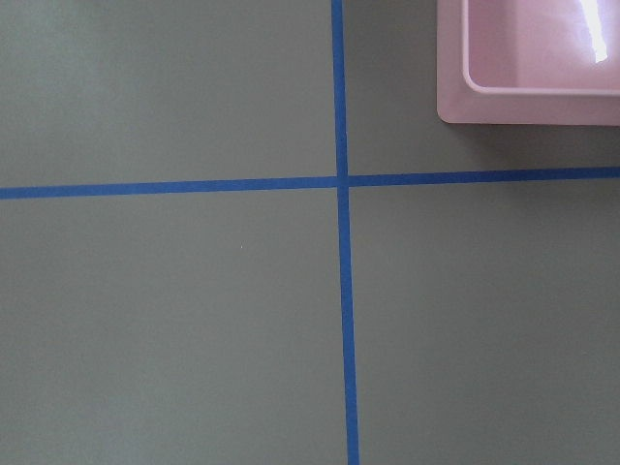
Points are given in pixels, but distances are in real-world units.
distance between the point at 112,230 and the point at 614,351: 0.450 meters
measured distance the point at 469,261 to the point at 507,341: 0.076 meters
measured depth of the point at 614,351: 0.385 meters
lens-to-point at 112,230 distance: 0.399 meters
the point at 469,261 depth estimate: 0.390 meters
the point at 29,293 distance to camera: 0.400 meters
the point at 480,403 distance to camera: 0.388 meters
